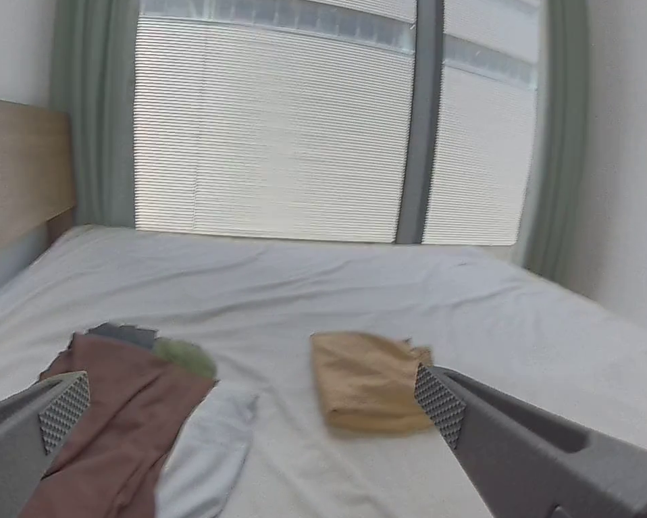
- Is distance camera to the spot at [531, 329] smaller than 200 centimeters? Answer yes or no.
- yes
- How far into the scene is the spot at [177, 221], counting from the camera (cm)? Round it.
- 148 centimeters
- Say which is nearer to the lens: the spot at [63, 5] or the spot at [365, 365].
- the spot at [365, 365]
- Along the viewing direction, how far away is the spot at [248, 283] (cm)? Round it.
- 101 centimeters
